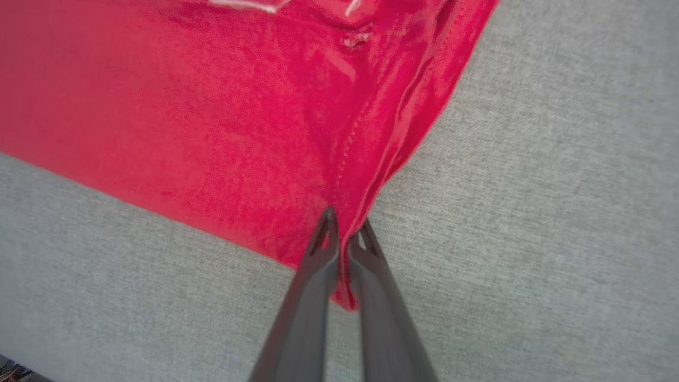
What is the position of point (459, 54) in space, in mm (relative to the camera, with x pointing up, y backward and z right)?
(50, -99, 44)

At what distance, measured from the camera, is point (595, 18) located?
102mm

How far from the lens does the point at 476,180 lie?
106 millimetres

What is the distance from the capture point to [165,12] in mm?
104

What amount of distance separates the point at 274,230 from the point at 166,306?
0.218 ft

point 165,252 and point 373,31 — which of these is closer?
point 373,31

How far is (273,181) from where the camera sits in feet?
0.35

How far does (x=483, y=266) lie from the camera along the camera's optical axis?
0.11 m

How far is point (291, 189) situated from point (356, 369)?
8.2 cm

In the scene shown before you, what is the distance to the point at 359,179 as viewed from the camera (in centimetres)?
9.9

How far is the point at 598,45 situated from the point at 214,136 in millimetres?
156

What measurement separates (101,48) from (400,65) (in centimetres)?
12.5

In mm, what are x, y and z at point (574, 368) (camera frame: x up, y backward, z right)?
(-72, -108, 96)

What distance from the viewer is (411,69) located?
0.310 ft

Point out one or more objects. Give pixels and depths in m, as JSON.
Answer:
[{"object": "red cloth", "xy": [200, 111], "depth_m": 0.108}]

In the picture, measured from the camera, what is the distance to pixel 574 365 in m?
0.11
